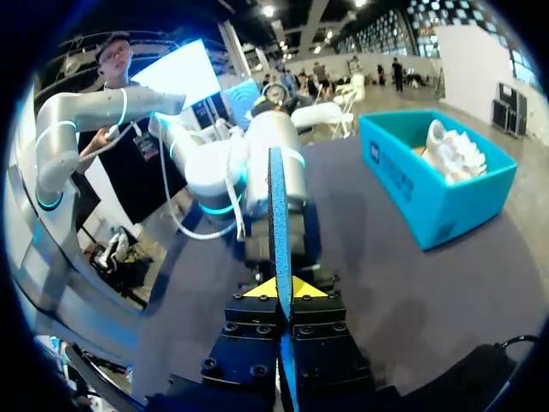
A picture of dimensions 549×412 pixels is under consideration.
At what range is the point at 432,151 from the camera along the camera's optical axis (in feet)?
1.181

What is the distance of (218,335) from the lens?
24.8cm

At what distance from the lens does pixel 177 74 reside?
3.472 feet

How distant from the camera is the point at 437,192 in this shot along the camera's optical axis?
0.185 metres

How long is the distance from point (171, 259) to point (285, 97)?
3.050m

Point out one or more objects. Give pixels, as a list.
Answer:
- insole (279, 207)

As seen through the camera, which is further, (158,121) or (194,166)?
(158,121)

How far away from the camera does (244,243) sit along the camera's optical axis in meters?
0.404

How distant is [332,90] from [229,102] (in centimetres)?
416.2

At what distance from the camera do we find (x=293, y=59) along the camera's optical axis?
469.2 cm

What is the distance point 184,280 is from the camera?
0.364m

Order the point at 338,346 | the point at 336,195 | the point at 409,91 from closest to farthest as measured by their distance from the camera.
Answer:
the point at 338,346
the point at 336,195
the point at 409,91

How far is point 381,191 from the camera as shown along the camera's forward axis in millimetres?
395

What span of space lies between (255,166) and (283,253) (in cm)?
19.2

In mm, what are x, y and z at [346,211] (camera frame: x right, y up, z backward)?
(134, -1, -385)

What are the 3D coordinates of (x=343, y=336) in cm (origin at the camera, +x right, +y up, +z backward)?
(2.5, -5.6, -6.4)

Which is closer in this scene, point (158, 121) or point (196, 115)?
point (158, 121)

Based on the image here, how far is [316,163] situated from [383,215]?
1.012 feet
